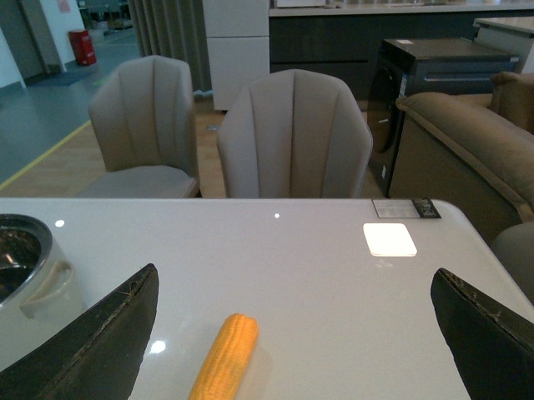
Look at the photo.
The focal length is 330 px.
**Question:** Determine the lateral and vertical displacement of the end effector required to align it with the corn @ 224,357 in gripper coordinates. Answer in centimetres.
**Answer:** Left: 5.9 centimetres and down: 27.8 centimetres.

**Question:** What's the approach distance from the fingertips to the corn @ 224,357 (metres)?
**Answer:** 0.167 metres.

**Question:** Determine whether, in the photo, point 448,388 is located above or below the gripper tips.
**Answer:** Below.

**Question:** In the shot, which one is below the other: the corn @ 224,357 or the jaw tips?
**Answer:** The corn @ 224,357.

